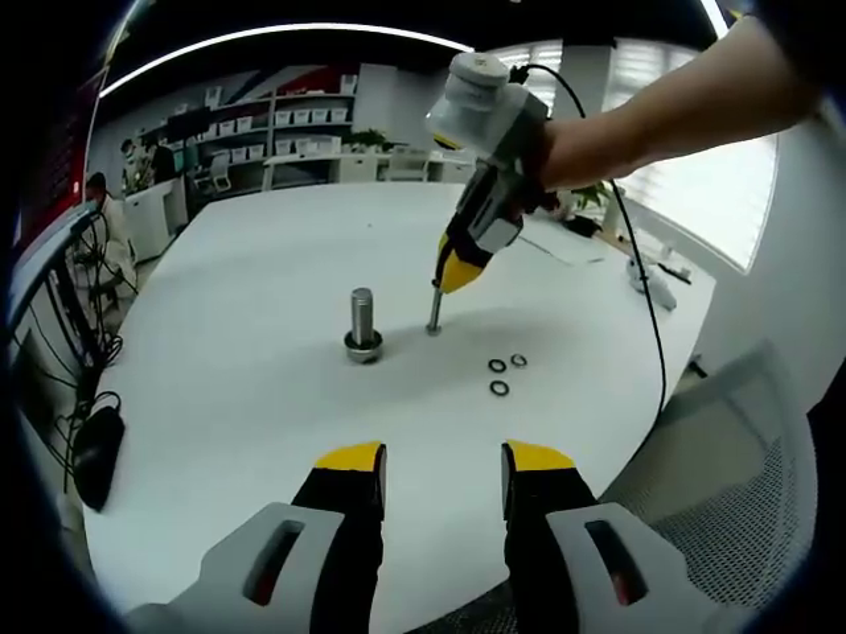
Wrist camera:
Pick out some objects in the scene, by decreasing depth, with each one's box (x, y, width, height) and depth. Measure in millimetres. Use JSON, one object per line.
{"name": "white storage box", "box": [330, 108, 18, 15], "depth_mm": 3615}
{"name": "white storage box", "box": [275, 139, 17, 17], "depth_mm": 3557}
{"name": "white storage box", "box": [311, 108, 18, 15], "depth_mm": 3499}
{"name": "white storage box", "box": [292, 110, 19, 14], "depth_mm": 3390}
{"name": "white storage box", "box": [249, 144, 15, 16], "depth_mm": 3360}
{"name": "white storage box", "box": [274, 111, 18, 16], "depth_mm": 3257}
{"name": "black rubber ring", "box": [489, 379, 21, 17], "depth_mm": 252}
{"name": "large metal bolt", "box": [344, 288, 38, 75], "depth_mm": 245}

